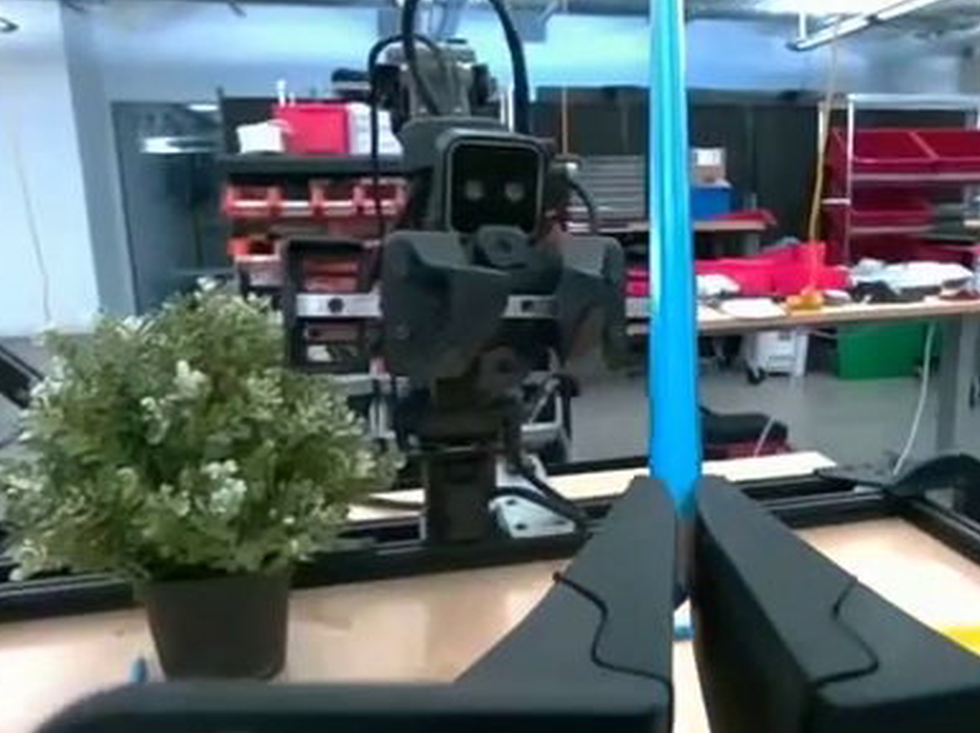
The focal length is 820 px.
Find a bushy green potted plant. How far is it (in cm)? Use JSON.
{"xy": [182, 479], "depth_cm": 39.5}
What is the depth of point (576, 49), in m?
4.894
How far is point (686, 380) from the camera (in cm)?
11.7
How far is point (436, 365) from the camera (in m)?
0.344
